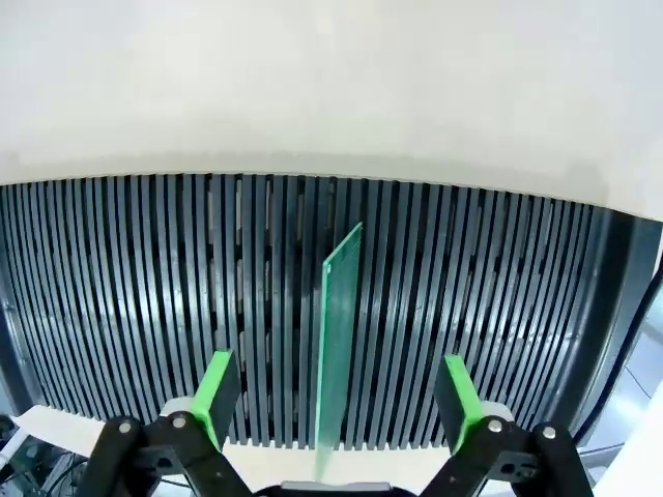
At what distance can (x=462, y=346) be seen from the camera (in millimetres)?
208

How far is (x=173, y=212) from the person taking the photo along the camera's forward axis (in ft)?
0.600

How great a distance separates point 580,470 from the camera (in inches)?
2.70

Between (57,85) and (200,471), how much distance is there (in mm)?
244

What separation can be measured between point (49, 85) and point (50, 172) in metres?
0.060

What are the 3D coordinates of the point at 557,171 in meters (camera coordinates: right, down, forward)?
(0.145, -0.056, 0.202)

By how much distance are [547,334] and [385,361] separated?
109 mm

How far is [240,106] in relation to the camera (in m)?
0.188

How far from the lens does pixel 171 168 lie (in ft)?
0.645

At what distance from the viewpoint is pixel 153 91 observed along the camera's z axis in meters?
0.183

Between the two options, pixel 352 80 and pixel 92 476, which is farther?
pixel 352 80

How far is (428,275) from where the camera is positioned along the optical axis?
195mm

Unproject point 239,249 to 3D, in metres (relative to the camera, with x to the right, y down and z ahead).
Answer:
(-0.049, -0.005, 0.195)

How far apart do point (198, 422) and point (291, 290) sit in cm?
10.8

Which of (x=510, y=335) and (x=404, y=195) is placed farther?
(x=510, y=335)

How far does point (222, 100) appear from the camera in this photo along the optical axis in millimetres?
187

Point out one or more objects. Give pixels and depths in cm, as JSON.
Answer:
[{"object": "black rack", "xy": [155, 269], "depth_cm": 19.4}]
